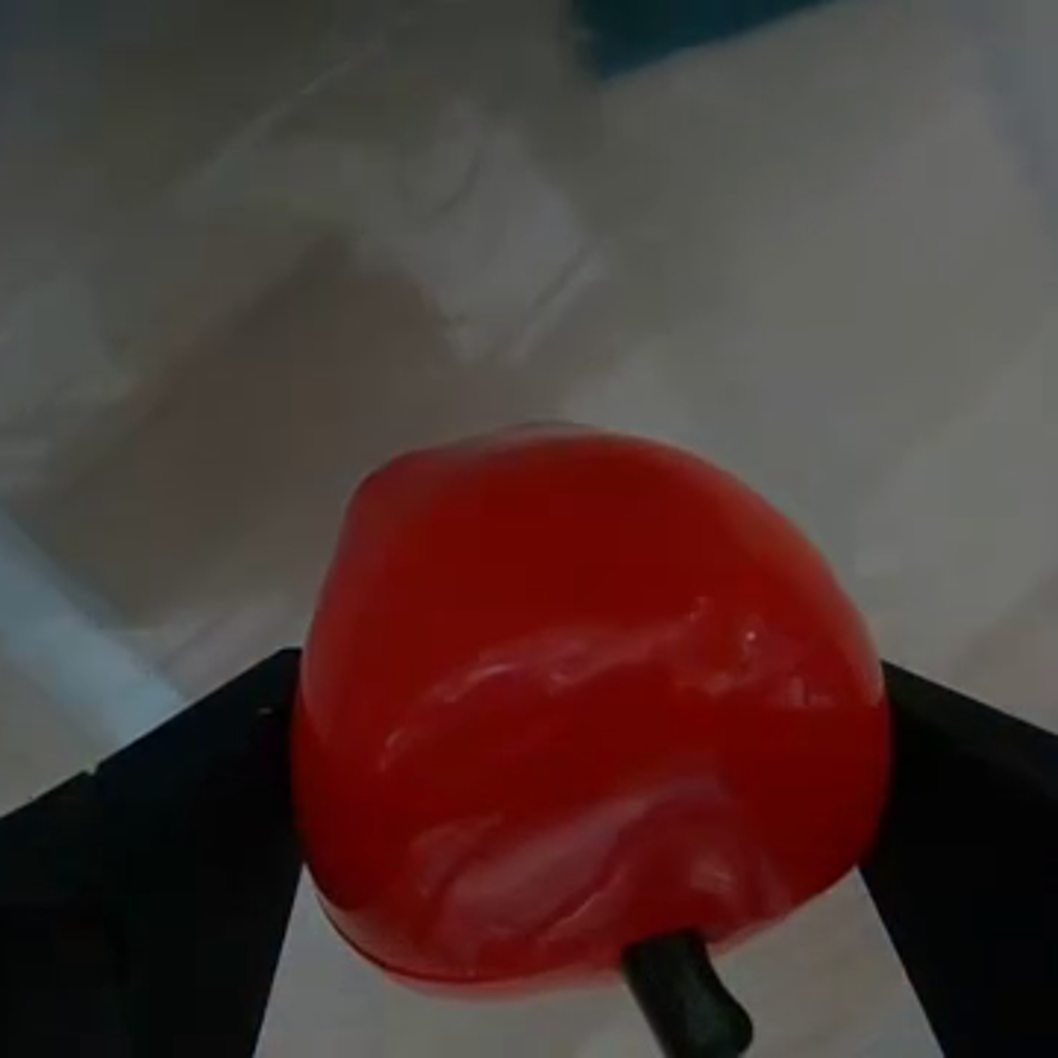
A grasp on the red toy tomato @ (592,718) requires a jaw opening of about 53 millimeters.
